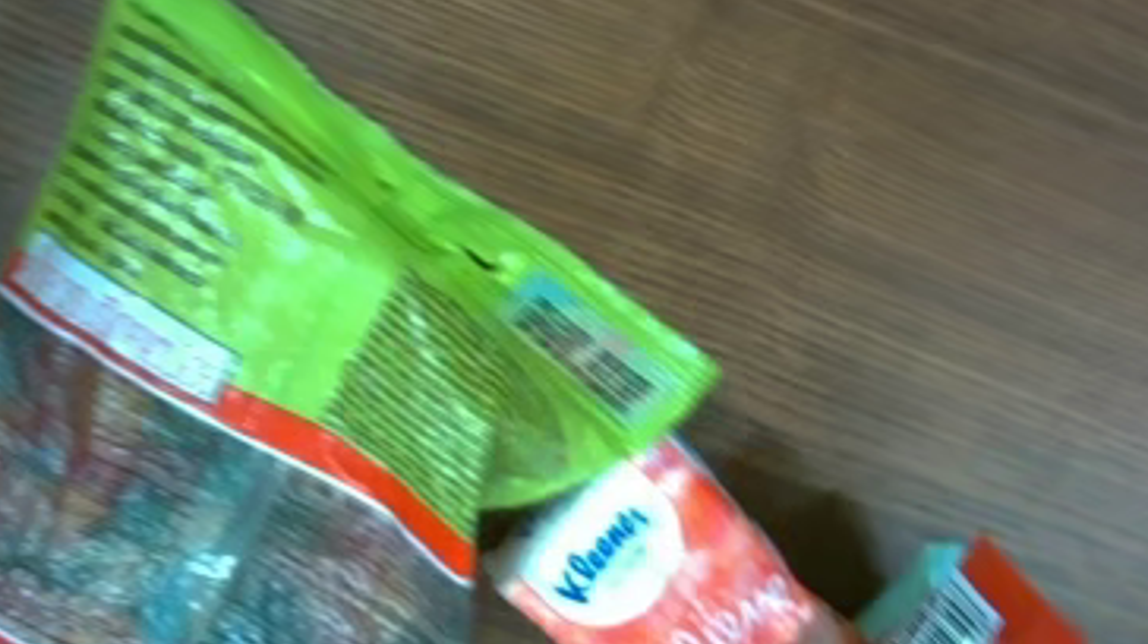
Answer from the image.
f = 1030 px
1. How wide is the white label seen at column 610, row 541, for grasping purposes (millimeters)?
34 mm wide.
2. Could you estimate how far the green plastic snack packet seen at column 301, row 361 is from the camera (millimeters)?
The depth is 198 mm.
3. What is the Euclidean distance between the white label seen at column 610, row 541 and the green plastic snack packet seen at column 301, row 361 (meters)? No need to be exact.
Just about 0.08 m.
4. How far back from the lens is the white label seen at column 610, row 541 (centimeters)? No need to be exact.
22 cm.
